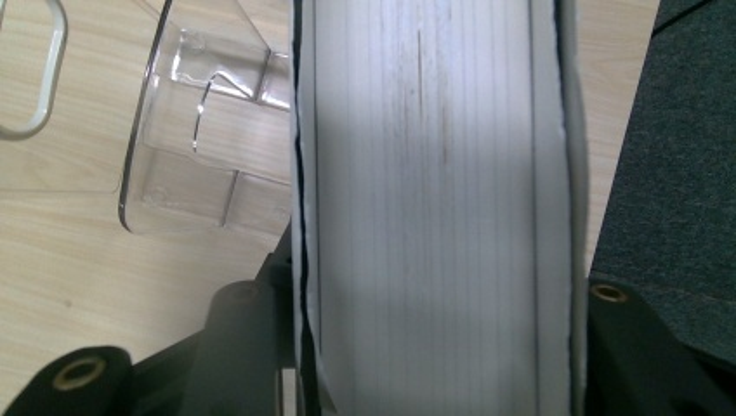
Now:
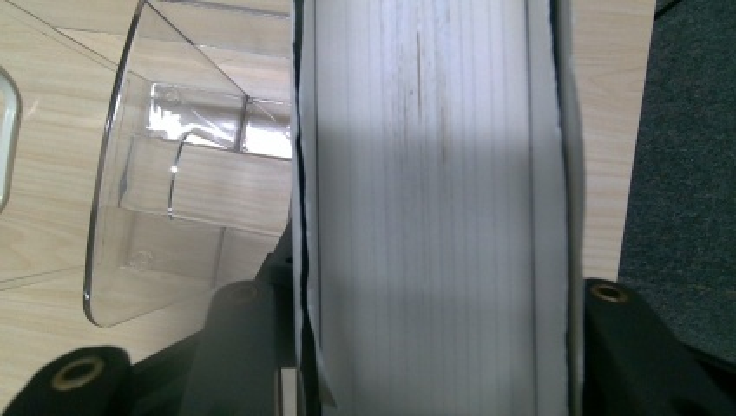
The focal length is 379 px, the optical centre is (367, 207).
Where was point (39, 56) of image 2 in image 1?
out of view
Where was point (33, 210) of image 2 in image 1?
[58, 140]
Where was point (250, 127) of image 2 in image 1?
[270, 80]
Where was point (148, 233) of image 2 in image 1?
[165, 170]
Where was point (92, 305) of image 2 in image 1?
[125, 212]
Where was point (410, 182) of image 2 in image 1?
moved
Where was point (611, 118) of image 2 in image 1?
[606, 102]
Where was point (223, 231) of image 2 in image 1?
[235, 175]
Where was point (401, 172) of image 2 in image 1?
moved
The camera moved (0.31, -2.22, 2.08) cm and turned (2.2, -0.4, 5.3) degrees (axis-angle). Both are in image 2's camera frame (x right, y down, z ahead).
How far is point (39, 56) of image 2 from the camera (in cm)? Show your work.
In image 1: out of view, so can't triangulate
Depth ≈ 28.8 cm
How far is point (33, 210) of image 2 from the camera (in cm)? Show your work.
In image 1: (58, 140)
Lens distortion: small
Corrected for the turn = (58, 140) rotated by (-2.2, 0.4, -5.3) degrees = (60, 184)
Parallax in x = 60 - 33 = 27 px
Pixels from centre = 60 - 367 = -307 px
Depth = (focal length · move right - pixels from centre · move ahead) / parallax = (379 · 0.31 - (-307) · 2.08) / 27 = (117.49 - (-638.56)) / 27 = 756.05 / 27 = 28.0 cm
